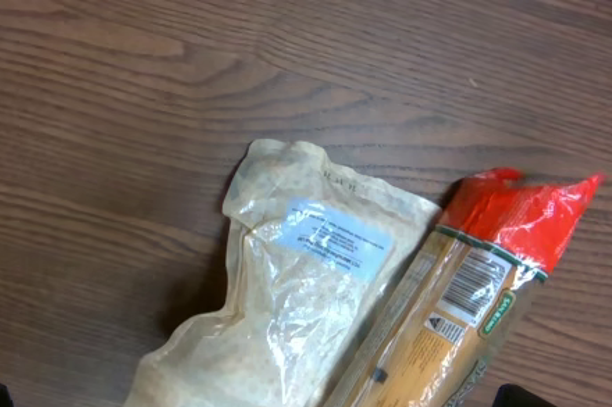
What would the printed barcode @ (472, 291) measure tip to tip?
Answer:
0.042 m.
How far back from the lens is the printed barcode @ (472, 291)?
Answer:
0.271 m.
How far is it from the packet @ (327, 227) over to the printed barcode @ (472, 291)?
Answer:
0.095 m.
